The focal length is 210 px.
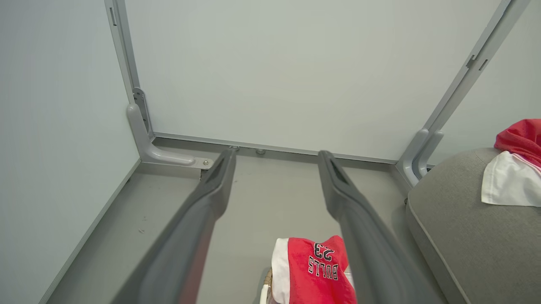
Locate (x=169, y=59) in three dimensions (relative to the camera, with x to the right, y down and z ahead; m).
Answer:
(-0.306, -0.301, 0.600)

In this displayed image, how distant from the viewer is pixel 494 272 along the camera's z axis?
366 millimetres

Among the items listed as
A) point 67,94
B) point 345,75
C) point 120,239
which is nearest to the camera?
point 67,94

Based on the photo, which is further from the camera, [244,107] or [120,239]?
[244,107]

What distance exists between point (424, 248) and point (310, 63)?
0.624 m

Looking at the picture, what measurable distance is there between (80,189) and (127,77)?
0.300m

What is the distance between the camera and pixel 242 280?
0.504 metres

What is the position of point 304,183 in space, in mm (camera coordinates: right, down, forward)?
(131, 91, 800)

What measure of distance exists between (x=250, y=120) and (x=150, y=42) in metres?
0.372

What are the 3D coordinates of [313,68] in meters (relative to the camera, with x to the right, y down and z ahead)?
(0.129, -0.281, 0.621)

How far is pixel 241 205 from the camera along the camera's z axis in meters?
0.676

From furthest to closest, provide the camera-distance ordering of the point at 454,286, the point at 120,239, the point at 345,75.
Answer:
1. the point at 345,75
2. the point at 120,239
3. the point at 454,286

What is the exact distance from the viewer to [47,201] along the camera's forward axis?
329mm

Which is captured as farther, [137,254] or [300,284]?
[137,254]

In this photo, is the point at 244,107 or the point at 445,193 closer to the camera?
the point at 445,193

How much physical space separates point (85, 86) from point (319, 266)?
57.8 cm

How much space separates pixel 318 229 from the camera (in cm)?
65.1

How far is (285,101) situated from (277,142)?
6.62 inches

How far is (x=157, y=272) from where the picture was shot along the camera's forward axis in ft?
0.184

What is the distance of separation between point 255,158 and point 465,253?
69.7cm

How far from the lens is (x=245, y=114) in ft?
2.349

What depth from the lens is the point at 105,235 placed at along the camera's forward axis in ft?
1.737

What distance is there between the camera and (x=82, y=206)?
415 mm
